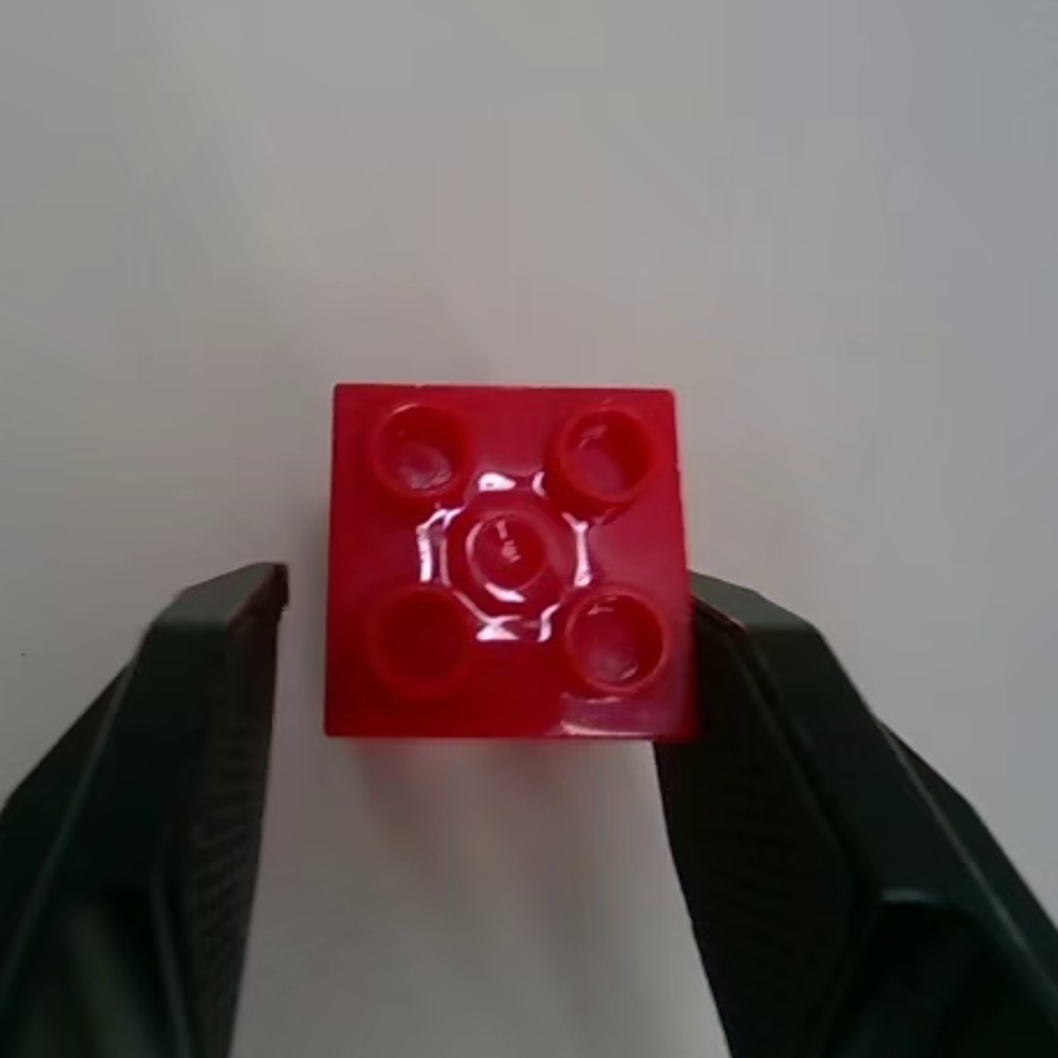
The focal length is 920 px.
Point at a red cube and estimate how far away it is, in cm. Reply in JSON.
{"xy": [512, 587], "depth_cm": 8.1}
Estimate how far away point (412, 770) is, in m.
0.10
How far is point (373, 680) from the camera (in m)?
0.08
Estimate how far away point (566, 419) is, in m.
0.08
